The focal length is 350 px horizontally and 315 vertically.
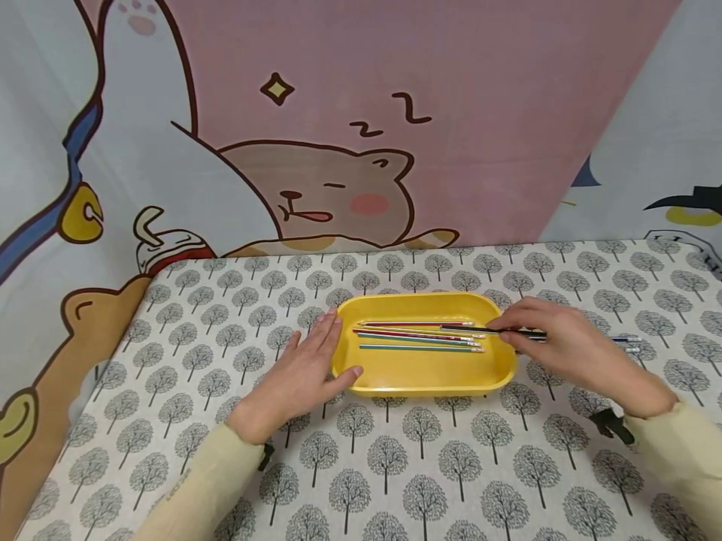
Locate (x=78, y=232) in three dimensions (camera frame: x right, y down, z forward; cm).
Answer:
(-38.3, -5.7, 47.0)

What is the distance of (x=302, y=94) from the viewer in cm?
43.6

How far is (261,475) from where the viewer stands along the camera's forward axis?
1.461 ft

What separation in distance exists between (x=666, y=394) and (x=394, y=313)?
0.341m

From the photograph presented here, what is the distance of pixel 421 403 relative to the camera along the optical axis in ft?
1.615

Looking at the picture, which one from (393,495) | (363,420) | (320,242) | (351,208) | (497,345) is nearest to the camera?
(393,495)

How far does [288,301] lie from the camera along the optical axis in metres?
0.636

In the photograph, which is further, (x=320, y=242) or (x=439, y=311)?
(x=320, y=242)

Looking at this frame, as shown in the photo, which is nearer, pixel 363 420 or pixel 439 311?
pixel 363 420

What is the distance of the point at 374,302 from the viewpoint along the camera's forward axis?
57.8cm

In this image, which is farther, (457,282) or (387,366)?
(457,282)

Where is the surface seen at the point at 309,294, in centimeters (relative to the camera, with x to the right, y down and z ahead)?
(-9.5, 4.9, 64.3)

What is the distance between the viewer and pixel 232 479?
0.353 m

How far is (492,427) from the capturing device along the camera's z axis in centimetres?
46.1

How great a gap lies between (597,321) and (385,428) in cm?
37.4

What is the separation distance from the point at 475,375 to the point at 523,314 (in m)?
0.162

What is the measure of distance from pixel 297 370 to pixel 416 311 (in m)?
0.233

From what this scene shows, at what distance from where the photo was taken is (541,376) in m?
0.504

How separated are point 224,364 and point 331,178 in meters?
0.368

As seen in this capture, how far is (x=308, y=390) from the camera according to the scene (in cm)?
41.8

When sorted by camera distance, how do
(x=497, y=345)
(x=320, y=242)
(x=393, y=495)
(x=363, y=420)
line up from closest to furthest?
(x=393, y=495), (x=363, y=420), (x=497, y=345), (x=320, y=242)

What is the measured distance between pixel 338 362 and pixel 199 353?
0.236 metres

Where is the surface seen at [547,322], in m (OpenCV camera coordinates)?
(0.189, 0.058, 0.364)
